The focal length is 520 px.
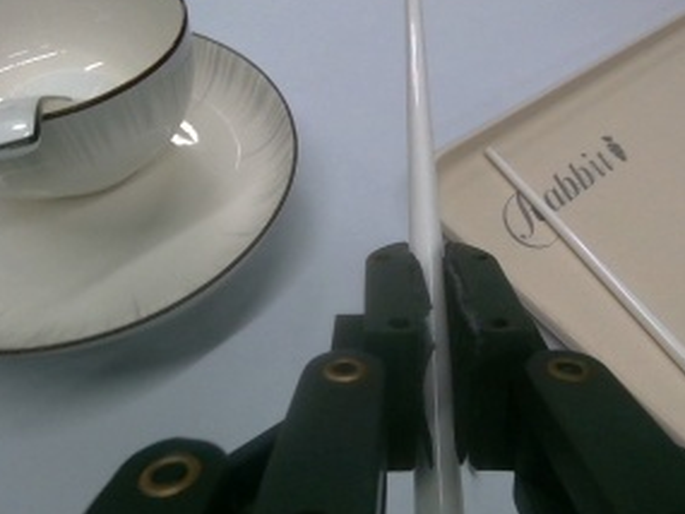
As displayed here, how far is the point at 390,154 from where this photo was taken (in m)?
0.269

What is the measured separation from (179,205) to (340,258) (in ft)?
0.246

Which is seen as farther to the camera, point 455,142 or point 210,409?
point 455,142

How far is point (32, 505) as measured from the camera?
174mm

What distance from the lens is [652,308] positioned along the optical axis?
22.1 cm

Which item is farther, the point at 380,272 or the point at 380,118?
the point at 380,118

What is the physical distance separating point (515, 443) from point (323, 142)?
216mm

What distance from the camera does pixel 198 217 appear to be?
0.233 meters

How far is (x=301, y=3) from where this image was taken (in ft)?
1.118

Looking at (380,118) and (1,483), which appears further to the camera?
(380,118)

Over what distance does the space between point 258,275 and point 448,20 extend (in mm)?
228

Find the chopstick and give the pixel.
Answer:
(419, 121)

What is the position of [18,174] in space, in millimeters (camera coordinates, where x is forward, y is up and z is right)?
(181, 28, -108)

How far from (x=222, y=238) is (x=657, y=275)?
0.197 metres

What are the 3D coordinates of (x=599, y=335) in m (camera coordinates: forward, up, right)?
(0.213, -0.033, 0.109)

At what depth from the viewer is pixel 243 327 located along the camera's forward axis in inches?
8.32

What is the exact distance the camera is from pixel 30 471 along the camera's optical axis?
0.180 meters

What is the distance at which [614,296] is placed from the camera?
0.738 ft
